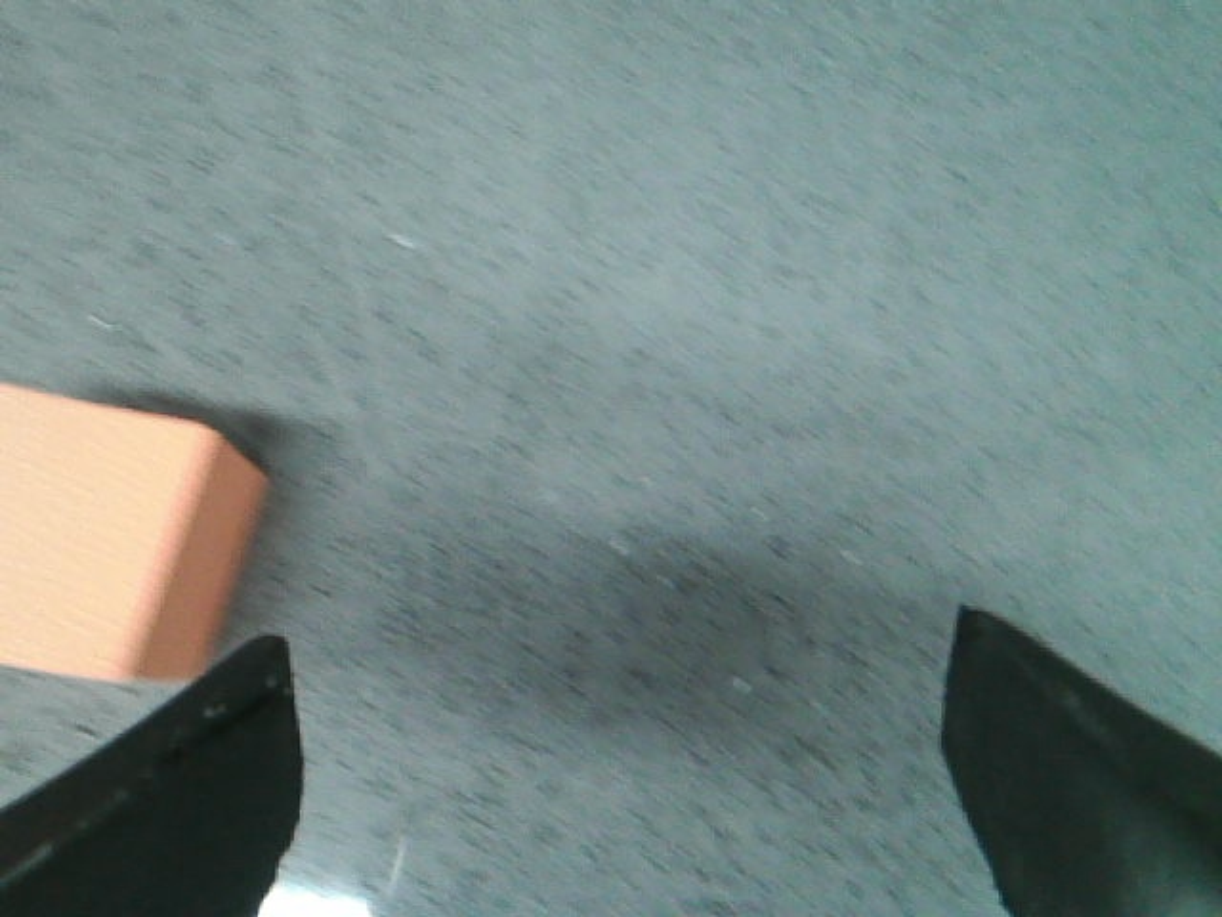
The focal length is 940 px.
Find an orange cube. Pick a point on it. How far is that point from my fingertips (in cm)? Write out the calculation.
Where the fingertips would meet: at (629, 694), depth ≈ 11.7 cm
Orange cube: at (128, 507), depth ≈ 20.7 cm
Ahead = object depth − fingertip depth = 20.7 − 11.7 = 9.0 cm
Right of the fingertips ≈ -10.7 cm
Down from the fingertips ≈ -1.7 cm
Distance = √(ahead² + right² + down²) = √(9.0² + (-10.7)² + (-1.7)²) = 14.1 cm
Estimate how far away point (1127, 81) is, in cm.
36.7
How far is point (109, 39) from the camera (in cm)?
30.0
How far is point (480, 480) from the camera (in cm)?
28.4
